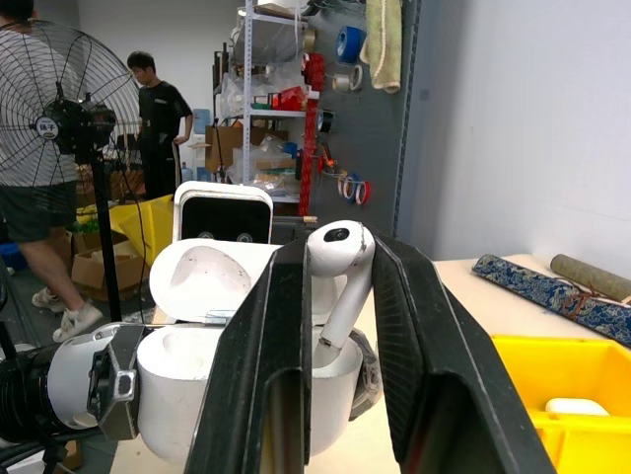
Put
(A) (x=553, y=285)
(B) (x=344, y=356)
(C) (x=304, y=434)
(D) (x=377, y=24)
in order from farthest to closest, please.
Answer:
(D) (x=377, y=24) → (A) (x=553, y=285) → (B) (x=344, y=356) → (C) (x=304, y=434)

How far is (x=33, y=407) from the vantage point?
0.740ft

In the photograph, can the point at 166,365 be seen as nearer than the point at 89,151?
Yes

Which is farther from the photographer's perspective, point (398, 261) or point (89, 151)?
point (89, 151)

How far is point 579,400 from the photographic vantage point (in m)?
0.385

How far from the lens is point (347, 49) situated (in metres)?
1.088

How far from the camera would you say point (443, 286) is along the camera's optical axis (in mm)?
71

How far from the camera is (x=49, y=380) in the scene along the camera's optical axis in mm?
222

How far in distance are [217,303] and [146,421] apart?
4.3 cm

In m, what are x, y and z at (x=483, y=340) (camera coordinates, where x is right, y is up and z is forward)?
(0.028, -0.017, 0.063)

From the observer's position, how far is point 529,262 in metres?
0.874

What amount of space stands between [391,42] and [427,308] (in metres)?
1.031

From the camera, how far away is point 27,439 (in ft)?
0.789

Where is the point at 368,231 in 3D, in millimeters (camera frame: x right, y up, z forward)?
(13, 0, 93)

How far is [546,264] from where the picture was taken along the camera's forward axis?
862 mm

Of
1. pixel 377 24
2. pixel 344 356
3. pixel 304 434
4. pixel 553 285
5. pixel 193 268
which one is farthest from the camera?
pixel 377 24

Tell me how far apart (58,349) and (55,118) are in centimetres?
92.1

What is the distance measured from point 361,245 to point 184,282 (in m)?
0.084

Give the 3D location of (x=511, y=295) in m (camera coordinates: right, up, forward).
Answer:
(0.345, -0.108, 0.675)

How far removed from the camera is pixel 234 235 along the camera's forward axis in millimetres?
183

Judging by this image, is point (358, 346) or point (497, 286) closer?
point (358, 346)

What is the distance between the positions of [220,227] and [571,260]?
0.839m

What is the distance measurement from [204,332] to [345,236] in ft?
0.198
